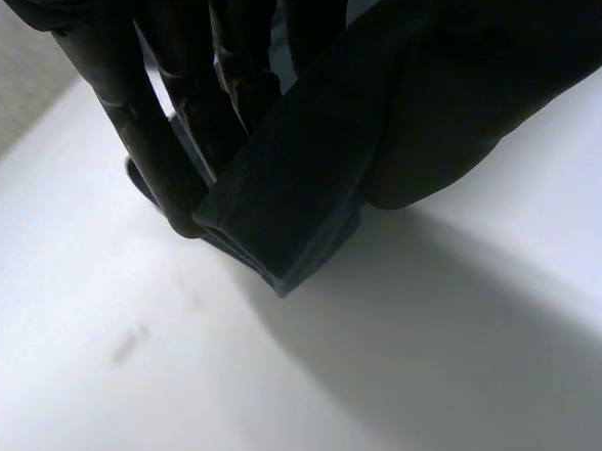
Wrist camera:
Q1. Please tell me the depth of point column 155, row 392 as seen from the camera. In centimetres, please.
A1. 18.7 centimetres

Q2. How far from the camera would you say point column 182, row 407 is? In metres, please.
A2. 0.174 metres

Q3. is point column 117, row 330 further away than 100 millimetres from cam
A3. Yep

